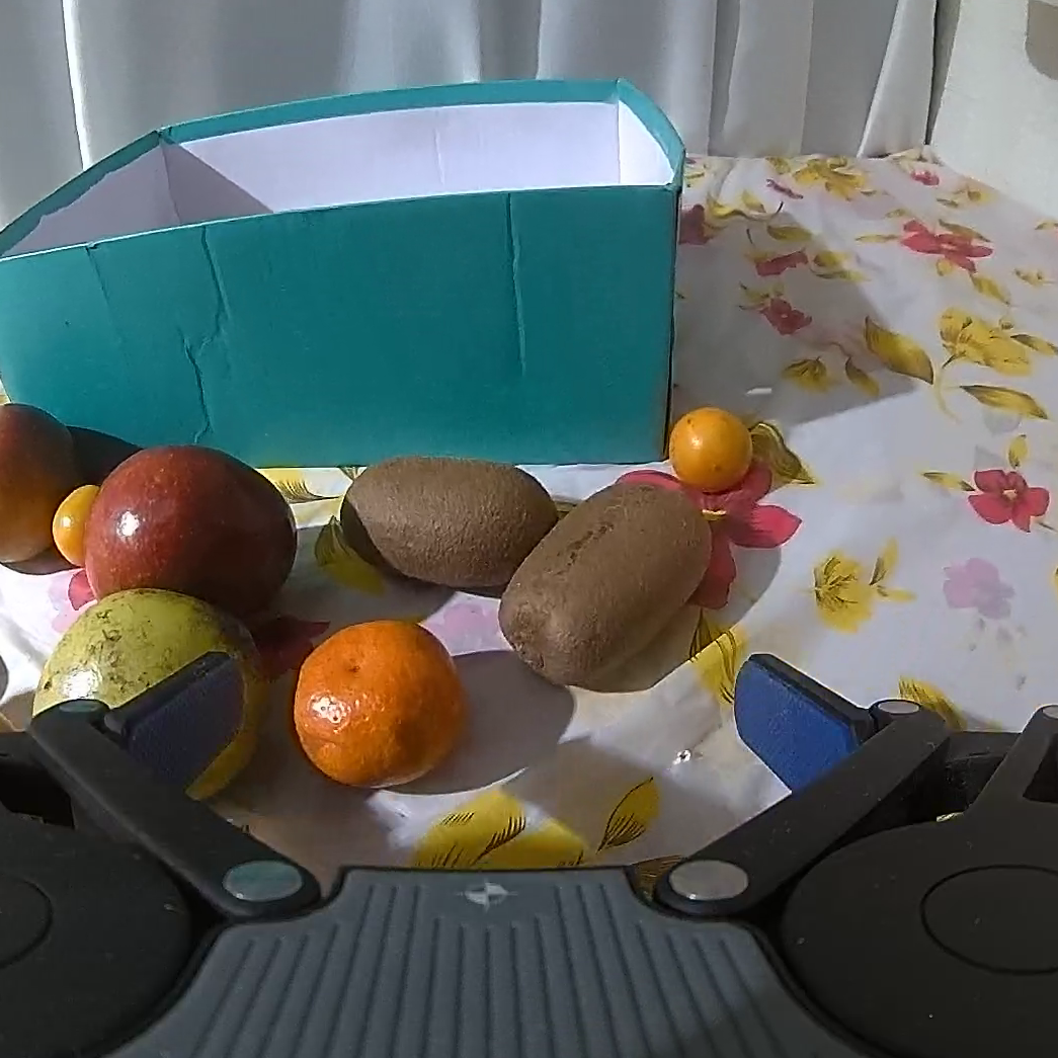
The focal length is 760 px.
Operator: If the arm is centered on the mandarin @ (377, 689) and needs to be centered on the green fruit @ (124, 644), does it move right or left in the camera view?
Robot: left
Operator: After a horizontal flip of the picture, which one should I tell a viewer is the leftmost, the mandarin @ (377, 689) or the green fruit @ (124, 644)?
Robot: the mandarin
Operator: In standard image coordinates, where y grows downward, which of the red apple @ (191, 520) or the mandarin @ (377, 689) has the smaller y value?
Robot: the red apple
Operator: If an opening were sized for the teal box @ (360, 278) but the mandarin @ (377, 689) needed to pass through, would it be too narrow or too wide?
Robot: too wide
